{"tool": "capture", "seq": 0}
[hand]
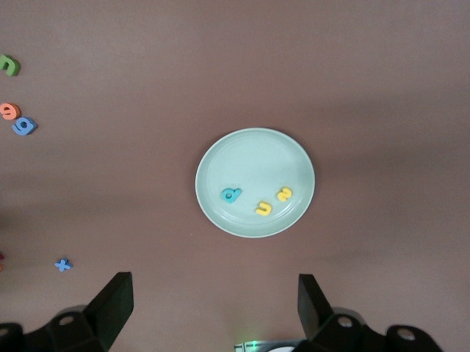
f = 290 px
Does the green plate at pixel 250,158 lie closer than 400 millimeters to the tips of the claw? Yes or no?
yes
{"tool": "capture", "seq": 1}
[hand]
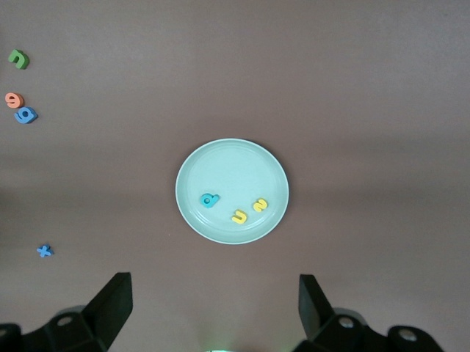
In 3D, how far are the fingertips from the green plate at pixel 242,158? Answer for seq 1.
345 millimeters
